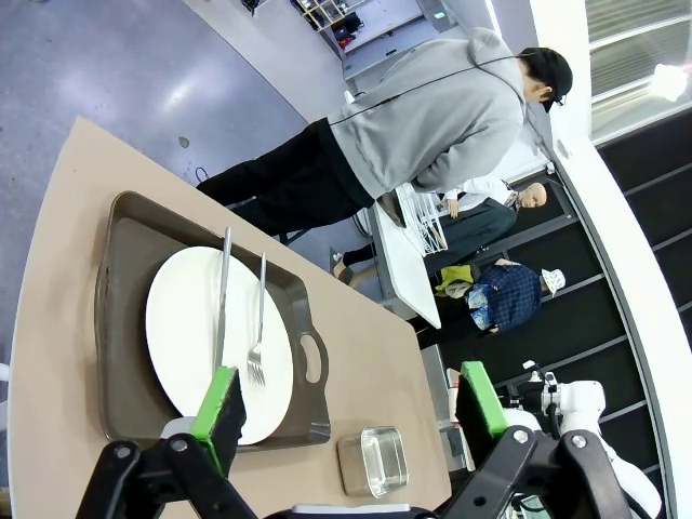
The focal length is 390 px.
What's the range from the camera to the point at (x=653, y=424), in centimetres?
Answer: 294.0
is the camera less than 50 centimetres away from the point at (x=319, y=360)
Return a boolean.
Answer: False
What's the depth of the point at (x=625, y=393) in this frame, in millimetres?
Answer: 3244
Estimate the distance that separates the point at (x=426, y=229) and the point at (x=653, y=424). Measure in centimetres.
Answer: 350.7
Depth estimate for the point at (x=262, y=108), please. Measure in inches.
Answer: 107.5
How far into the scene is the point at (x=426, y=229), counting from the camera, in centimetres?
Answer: 195.3
